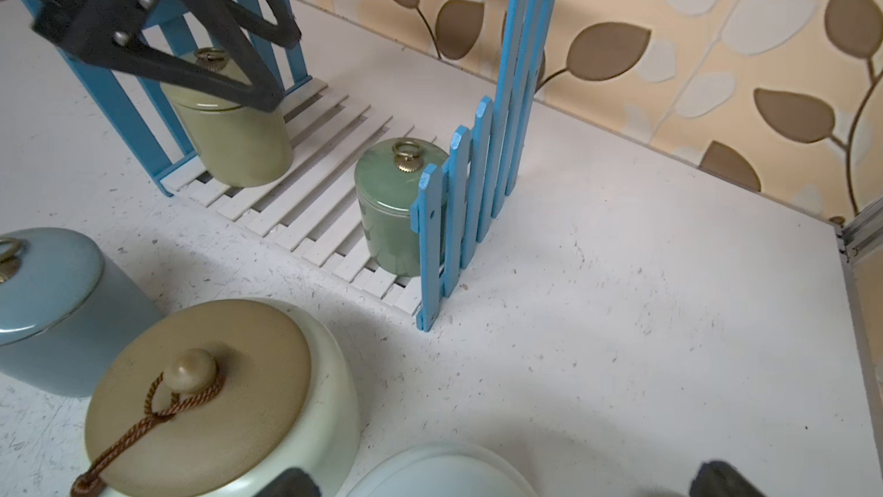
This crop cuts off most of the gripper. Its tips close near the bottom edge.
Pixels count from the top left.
How far forward until the jaws are level with the sage-green canister at <392, 165>? Round it.
24 centimetres
Can you tell how far the small grey-blue canister at <41, 310> is from the camera? Round it.
22 centimetres
How far laterally do the gripper fingers have to travel to be aligned with the small grey-blue canister at <41, 310>? Round it.
26 centimetres left
